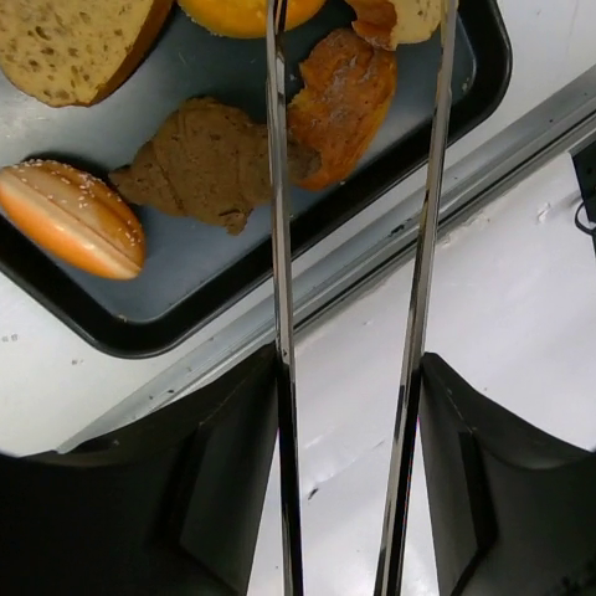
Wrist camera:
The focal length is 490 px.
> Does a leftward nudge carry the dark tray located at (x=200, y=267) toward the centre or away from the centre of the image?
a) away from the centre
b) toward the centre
a
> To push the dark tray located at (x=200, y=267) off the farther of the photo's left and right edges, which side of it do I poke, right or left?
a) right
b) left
b
